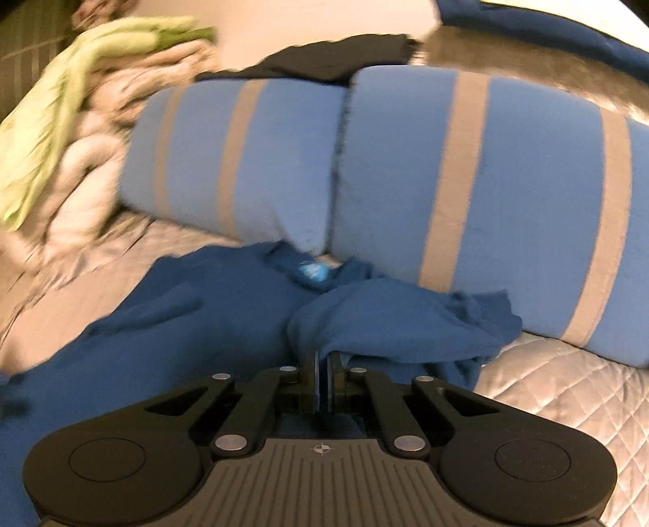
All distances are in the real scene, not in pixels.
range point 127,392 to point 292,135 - 422 millimetres
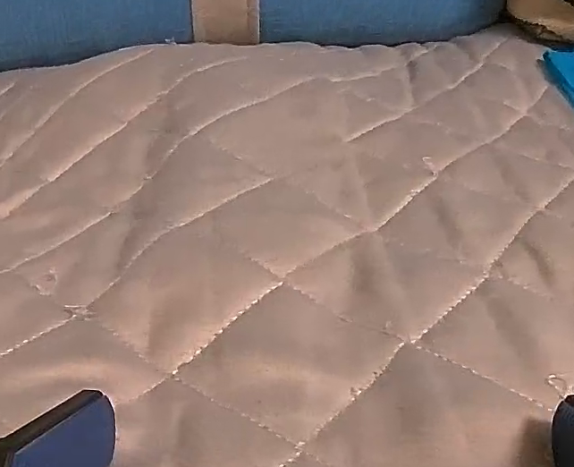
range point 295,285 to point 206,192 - 60 millimetres
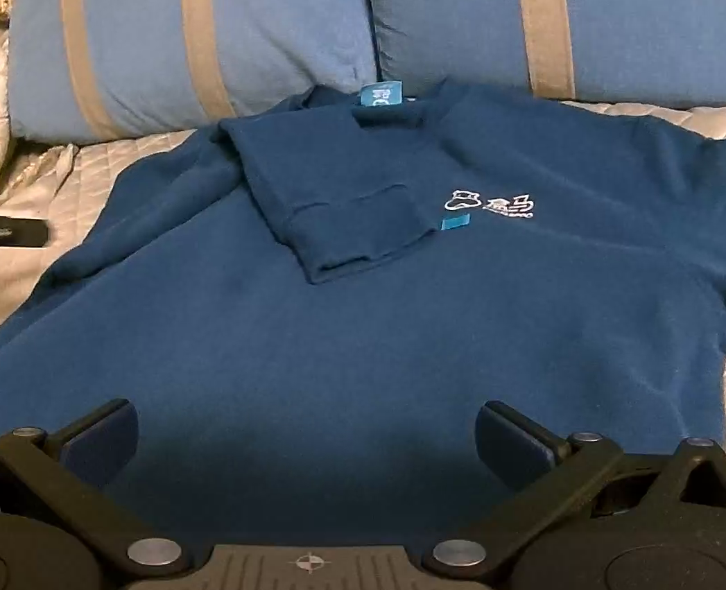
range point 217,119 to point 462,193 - 375 millimetres
